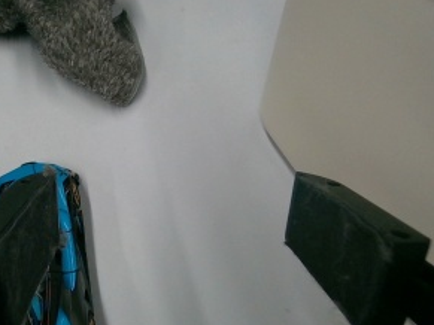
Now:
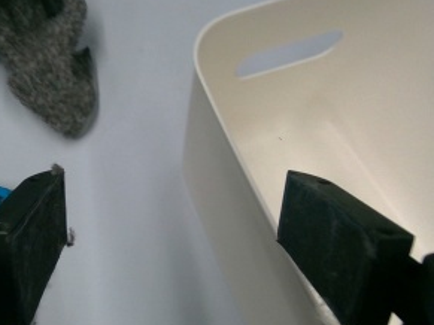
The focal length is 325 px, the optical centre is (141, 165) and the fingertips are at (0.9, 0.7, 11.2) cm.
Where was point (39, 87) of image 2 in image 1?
[79, 48]
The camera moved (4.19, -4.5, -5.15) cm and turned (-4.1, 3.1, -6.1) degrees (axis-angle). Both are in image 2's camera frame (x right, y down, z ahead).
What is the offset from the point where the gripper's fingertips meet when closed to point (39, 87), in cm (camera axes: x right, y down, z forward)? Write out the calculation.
Same point in image 1: (79, 48)
Lens distortion: small
Without the rotation = (79, 48) rotated by (4.1, -3.1, 6.1) degrees = (73, 12)
Shift in y = 12 − 87 = -75 px
Pixels from centre = 12 − 165 = -153 px
Depth = (focal length × move down − pixels from centre × move ahead) ÷ shift = (325 × (-4.5) − (-153) × (-5.15)) ÷ (-75) = (-1462.5 − 787.95) ÷ (-75) = -2250.45 ÷ (-75) = 30.0 cm
Right of the camera = (x − centre x) × depth ÷ focal length = (39 − 141) × 30.0 ÷ 325 = -9.4 cm
Down from the camera = (y − centre y) × depth ÷ focal length = (87 − 165) × 30.0 ÷ 325 = -7.2 cm
From the fingertips = (right, down, depth) − fingertips = (-9.4, -7.2, 30.0) − (0.9, 0.7, 11.2) = (-10.3, -7.9, 18.8) cm
If I closed now, would that point be between the fingertips? no
